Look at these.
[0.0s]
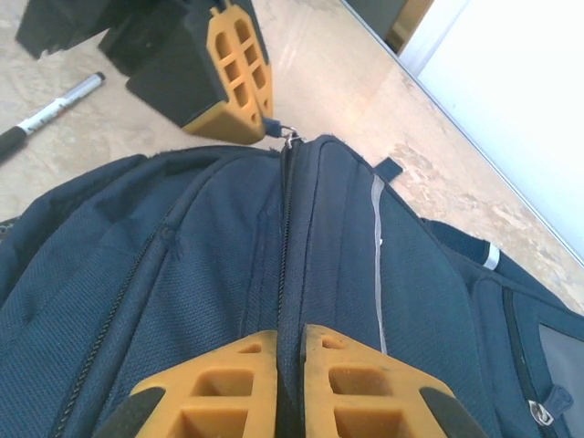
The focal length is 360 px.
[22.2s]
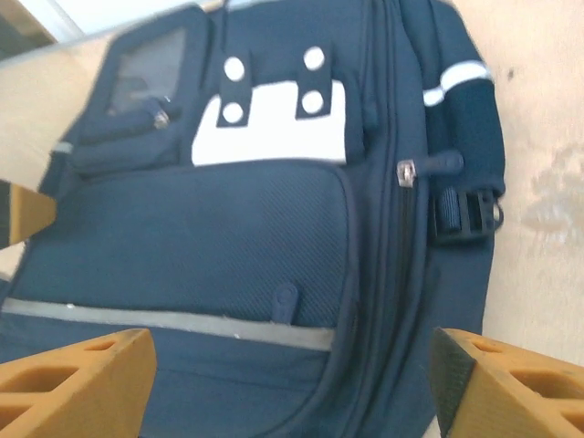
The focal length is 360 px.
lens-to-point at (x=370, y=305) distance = 190 mm
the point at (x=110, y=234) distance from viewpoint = 239 mm
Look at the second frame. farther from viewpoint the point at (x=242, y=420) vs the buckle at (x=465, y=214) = the buckle at (x=465, y=214)
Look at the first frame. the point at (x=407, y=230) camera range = 217 mm
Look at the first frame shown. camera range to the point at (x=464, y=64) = 626 mm
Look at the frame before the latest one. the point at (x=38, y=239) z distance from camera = 166 mm
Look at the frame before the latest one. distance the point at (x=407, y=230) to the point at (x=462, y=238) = 149 mm
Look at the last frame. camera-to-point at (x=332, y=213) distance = 189 mm
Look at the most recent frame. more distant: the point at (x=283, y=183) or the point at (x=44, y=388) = the point at (x=283, y=183)
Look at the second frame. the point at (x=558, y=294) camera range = 207 mm
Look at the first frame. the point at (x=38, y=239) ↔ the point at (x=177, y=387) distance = 143 mm
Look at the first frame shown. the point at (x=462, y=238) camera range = 335 mm
